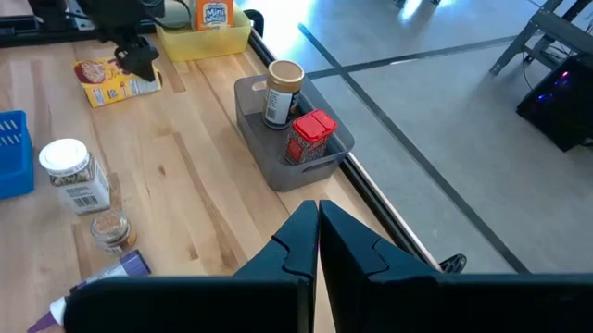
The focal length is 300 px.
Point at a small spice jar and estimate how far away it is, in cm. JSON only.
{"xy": [112, 231], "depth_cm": 34.4}
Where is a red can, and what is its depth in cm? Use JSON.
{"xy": [313, 126], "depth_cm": 46.6}
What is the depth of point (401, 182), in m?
1.70
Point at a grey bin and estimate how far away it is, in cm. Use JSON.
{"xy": [287, 176], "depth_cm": 44.4}
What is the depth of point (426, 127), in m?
2.04
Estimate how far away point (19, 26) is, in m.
0.57
